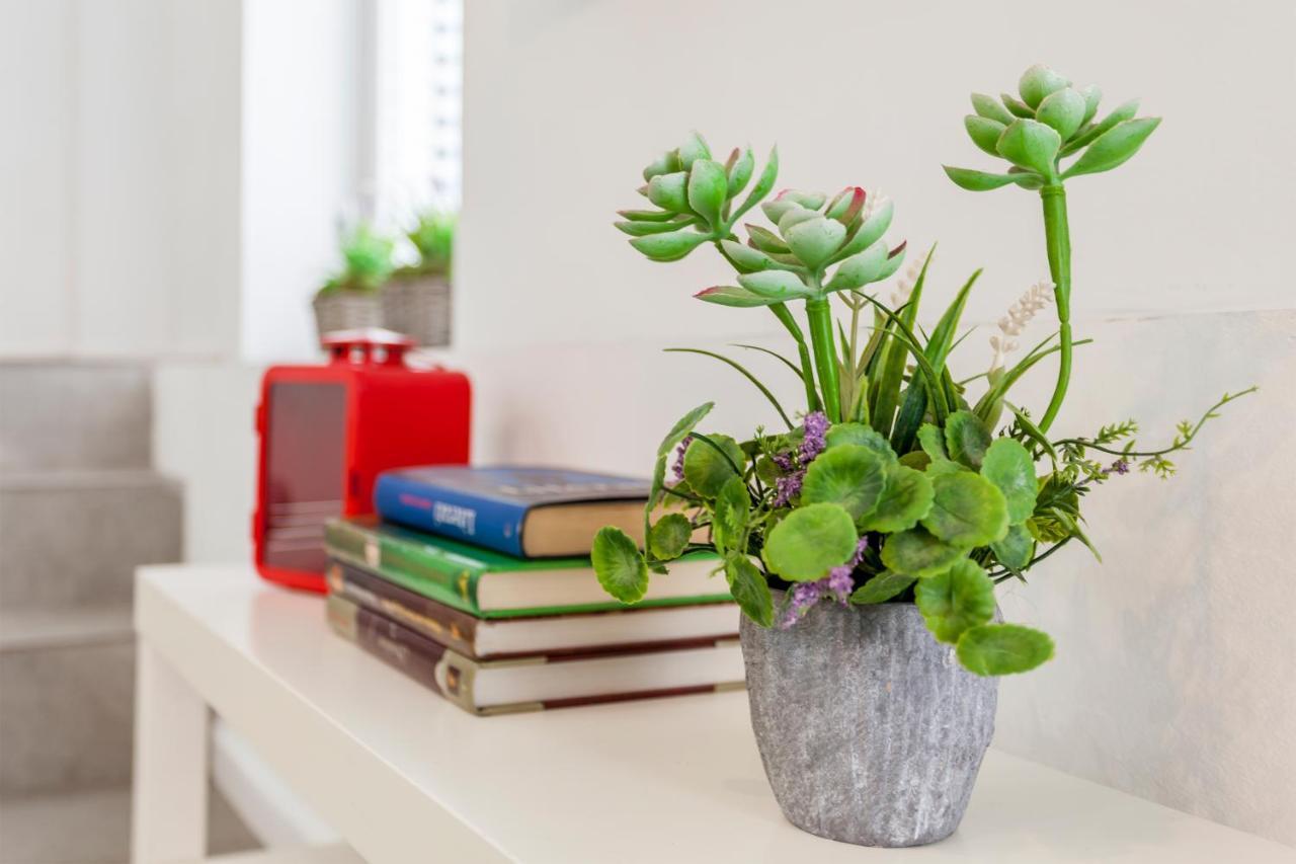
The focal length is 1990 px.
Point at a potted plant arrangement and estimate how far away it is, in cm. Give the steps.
Pixel: (879, 469)
Endpoints: (846, 839), (976, 98)
Apparent size = sqrt((976 - 846)**2 + (839 - 98)**2) = 752 px
Real size ~ 32.0 cm
Depth = focal length * real size / apparent size = 1990 * 32.0 / 752 = 84.7 cm
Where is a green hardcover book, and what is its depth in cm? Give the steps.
Pixel: (503, 575)
Endpoints: (328, 551), (729, 599)
Apparent size = sqrt((729 - 328)**2 + (599 - 551)**2) = 404 px
Real size ~ 22.2 cm
Depth = focal length * real size / apparent size = 1990 * 22.2 / 404 = 109.4 cm
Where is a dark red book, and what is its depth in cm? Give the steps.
Pixel: (538, 669)
Endpoints: (332, 625), (740, 684)
Apparent size = sqrt((740 - 332)**2 + (684 - 625)**2) = 412 px
Real size ~ 22.9 cm
Depth = focal length * real size / apparent size = 1990 * 22.9 / 412 = 110.6 cm
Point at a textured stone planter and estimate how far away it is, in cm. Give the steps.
Pixel: (866, 724)
Endpoints: (744, 618), (962, 817)
Apparent size = sqrt((962 - 744)**2 + (817 - 618)**2) = 295 px
Real size ~ 12.7 cm
Depth = focal length * real size / apparent size = 1990 * 12.7 / 295 = 85.7 cm
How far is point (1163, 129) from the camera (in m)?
0.949
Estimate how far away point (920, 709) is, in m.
0.847
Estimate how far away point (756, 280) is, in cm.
81.0
